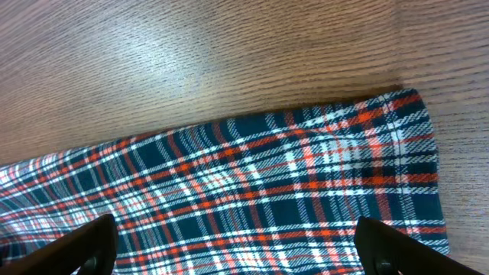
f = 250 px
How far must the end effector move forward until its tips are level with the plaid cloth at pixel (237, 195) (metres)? approximately 0.082 m
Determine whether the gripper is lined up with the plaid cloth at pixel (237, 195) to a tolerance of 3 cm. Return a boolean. false
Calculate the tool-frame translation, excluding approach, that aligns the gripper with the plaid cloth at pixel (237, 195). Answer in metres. 0.004 m to the left, then 0.048 m down
